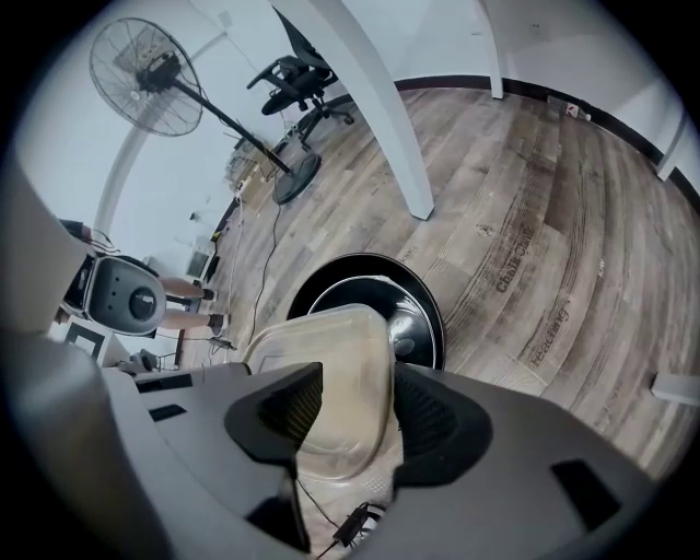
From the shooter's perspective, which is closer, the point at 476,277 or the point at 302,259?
the point at 476,277

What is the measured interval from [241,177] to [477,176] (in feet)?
6.827

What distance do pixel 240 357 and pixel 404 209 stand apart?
109.5cm

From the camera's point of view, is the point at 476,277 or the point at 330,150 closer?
the point at 476,277

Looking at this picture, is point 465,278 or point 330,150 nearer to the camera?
point 465,278

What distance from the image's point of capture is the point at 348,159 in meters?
0.806

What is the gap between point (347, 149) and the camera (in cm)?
85.5

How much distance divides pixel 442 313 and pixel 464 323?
5.9 cm

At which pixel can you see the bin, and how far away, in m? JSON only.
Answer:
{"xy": [411, 311], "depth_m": 0.175}

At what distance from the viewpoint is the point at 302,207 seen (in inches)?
34.33

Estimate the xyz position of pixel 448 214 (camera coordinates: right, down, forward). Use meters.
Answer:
(0.295, -0.214, 0.445)

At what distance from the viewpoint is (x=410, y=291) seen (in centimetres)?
19.1

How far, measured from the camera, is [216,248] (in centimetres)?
179.1

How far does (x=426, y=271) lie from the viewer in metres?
0.439

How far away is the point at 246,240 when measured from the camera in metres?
1.211

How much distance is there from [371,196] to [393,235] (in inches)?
8.93

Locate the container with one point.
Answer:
[327, 360]

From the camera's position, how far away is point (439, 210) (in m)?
0.465

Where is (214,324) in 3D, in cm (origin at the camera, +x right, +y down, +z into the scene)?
(-93.8, 26.6, 95.9)
